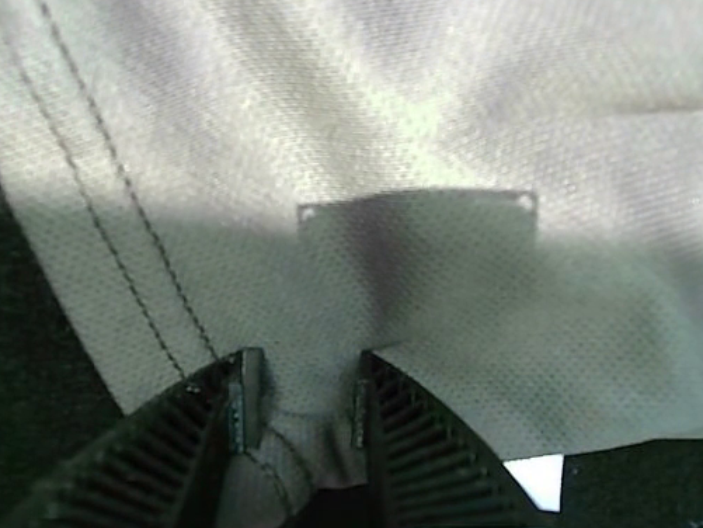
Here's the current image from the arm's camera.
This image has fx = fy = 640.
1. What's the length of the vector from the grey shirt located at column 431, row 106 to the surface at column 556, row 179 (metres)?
Close to 0.030 m.
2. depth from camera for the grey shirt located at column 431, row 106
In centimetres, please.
Looks like 12.7 cm.
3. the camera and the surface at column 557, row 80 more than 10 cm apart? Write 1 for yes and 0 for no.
1
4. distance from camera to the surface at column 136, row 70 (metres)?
That's 0.116 m.
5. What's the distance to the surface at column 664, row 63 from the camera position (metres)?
0.134 m.
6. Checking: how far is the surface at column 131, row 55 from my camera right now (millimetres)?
It's roughly 119 mm from the lens.
